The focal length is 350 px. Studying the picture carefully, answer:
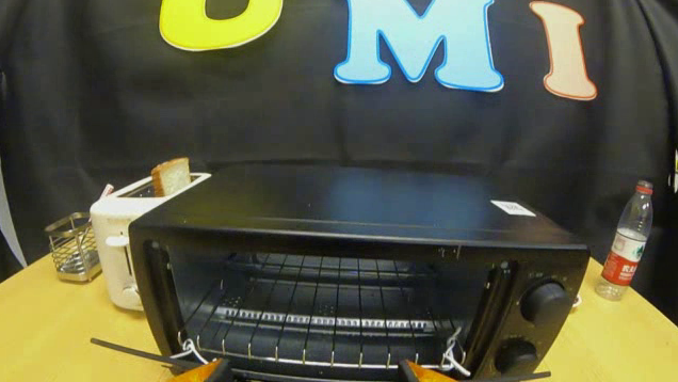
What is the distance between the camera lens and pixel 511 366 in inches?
8.64

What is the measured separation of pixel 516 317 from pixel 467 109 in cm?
56.8

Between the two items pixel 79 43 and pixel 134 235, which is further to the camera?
pixel 79 43

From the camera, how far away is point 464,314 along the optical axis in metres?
0.256

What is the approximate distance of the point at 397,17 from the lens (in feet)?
2.137

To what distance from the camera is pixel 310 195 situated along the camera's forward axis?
288 millimetres

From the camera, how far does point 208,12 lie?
0.642 meters

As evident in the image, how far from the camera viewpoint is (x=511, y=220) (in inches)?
9.76

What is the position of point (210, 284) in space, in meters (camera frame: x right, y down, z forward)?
(-0.128, 0.104, 0.319)

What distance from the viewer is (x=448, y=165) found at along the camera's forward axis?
2.301ft

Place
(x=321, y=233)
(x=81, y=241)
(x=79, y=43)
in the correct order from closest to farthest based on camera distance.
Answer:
(x=321, y=233), (x=81, y=241), (x=79, y=43)

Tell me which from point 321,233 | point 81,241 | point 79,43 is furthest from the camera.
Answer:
point 79,43

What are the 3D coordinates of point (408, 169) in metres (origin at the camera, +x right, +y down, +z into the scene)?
(0.142, -0.053, 0.702)

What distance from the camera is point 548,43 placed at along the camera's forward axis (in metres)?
0.655

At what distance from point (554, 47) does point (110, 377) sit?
1049mm

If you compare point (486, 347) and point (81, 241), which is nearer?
point (486, 347)

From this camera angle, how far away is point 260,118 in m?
0.681

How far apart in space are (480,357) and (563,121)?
0.703 meters

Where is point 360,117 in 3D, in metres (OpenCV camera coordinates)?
(0.044, -0.168, 0.685)

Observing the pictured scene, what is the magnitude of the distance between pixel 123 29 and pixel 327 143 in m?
0.595

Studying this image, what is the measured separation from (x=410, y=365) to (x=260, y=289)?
0.266 meters

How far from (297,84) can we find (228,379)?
0.646 meters
